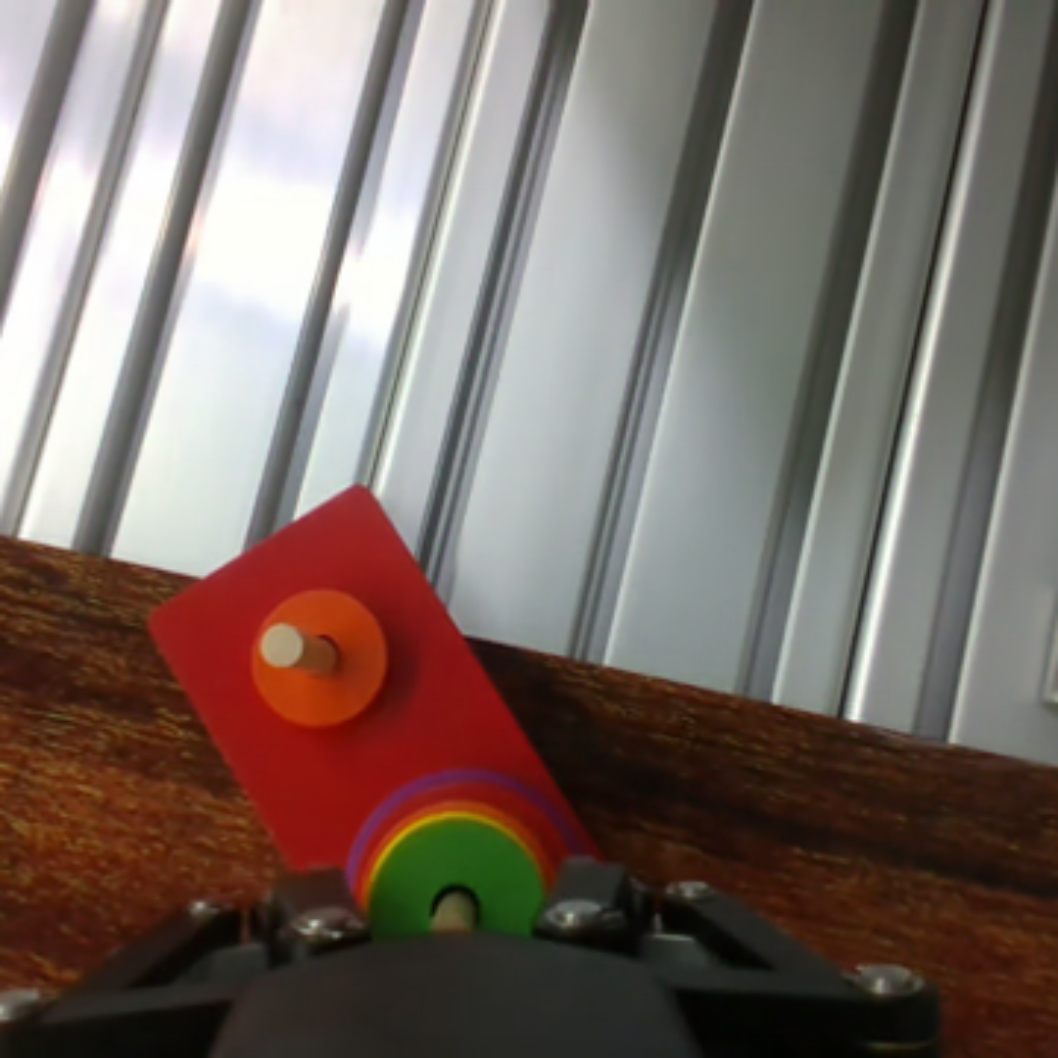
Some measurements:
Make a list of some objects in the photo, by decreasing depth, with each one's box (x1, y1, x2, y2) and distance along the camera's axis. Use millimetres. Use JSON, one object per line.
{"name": "orange ring", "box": [250, 591, 388, 729], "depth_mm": 283}
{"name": "red board with pegs", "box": [150, 488, 591, 899], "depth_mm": 272}
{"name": "green ring", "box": [370, 817, 544, 938], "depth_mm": 255}

